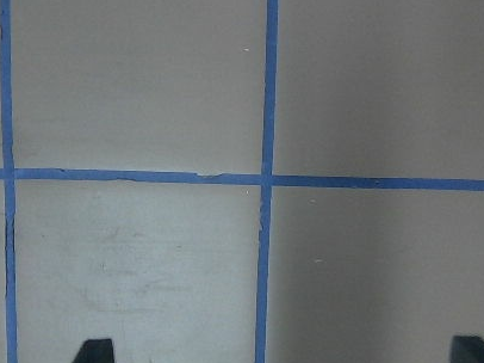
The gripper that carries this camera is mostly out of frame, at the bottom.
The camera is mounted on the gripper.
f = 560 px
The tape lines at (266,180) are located 362 millimetres from the end effector's fingertips.
